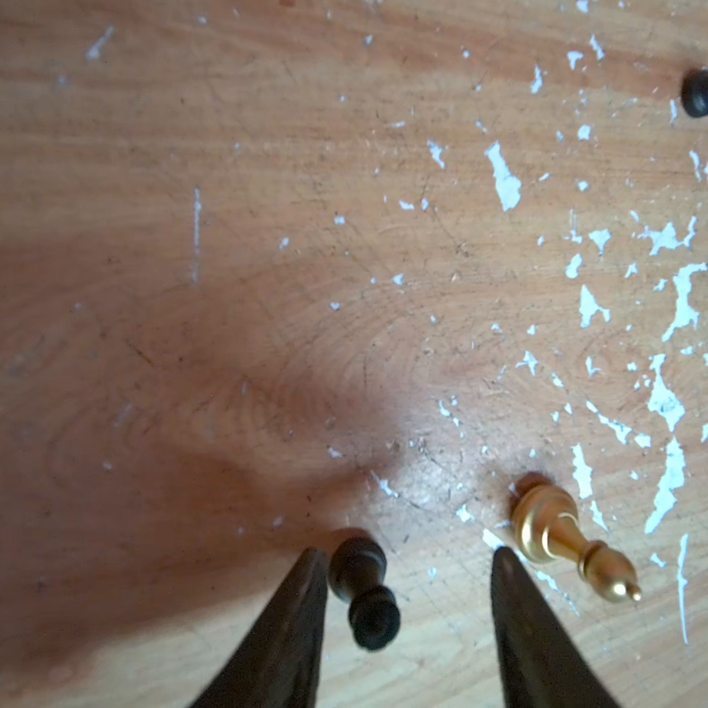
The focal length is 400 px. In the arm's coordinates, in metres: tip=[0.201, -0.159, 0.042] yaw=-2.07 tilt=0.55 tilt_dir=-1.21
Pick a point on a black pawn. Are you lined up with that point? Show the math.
Black pawn: pixel (362, 592)
Spot straight below the gripper: (372, 513)
Offset right in the image: about -0.008 m
Offset up in the image: about -0.011 m
Image right, in the arm's axes = (cos(yaw), sin(yaw)) = (cos(-2.07), sin(-2.07)) = (-0.479, -0.878)
Image up, in the arm's axes = (-sin(yaw), cos(yaw)) = (0.878, -0.479)
Move = offset right * image right + offset up * image up = -0.008 * (-0.479, -0.878) + (-0.011) * (0.878, -0.479) = (-0.006, 0.012) m
Goal = tip + move = (0.201, -0.159) + (-0.006, 0.012) = (0.195, -0.147) m
Length of the move = sqrt((-0.006)^2 + 0.012^2) = 0.013 m
Lined up (within 0.02 m)? 0.013 < 0.02, so yes
